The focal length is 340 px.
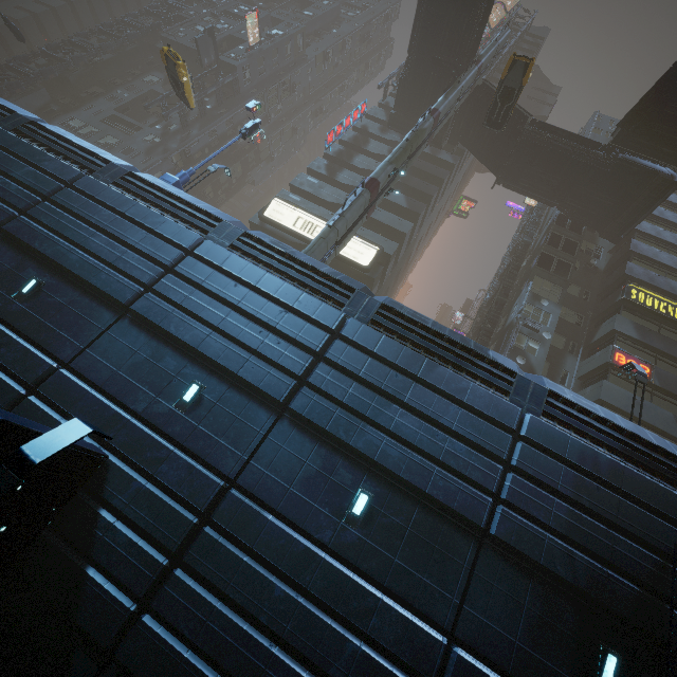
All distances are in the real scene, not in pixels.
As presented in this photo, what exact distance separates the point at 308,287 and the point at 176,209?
20.7 ft

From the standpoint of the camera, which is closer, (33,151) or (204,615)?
(204,615)

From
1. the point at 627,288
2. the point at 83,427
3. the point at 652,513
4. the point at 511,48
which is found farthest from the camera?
the point at 511,48

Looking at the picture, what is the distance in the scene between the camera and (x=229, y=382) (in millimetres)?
9836

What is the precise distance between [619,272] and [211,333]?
1257 inches

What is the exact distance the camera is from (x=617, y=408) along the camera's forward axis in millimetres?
20844

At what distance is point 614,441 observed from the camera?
33.1ft

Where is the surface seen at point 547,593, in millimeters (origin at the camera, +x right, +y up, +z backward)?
(4897, -5987, -7934)

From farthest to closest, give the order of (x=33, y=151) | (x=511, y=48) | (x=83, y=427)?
(x=511, y=48)
(x=33, y=151)
(x=83, y=427)

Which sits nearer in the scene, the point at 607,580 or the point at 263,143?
the point at 607,580

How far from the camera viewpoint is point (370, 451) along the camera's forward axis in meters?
8.99

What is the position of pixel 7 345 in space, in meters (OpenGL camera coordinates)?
(-9.42, -0.20, -9.65)

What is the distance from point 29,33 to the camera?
1946 inches

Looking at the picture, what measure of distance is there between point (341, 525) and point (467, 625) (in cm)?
342

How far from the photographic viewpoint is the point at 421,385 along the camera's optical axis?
1010cm

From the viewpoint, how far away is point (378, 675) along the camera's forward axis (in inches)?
270

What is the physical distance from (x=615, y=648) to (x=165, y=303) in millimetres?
14521

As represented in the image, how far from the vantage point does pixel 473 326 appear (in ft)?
105

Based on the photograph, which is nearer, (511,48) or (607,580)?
(607,580)

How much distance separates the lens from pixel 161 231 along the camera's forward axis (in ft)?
39.9

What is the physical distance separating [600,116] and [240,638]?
191 feet

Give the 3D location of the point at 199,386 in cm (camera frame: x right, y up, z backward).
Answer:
(-394, -136, -959)

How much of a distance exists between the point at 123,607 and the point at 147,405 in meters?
4.47
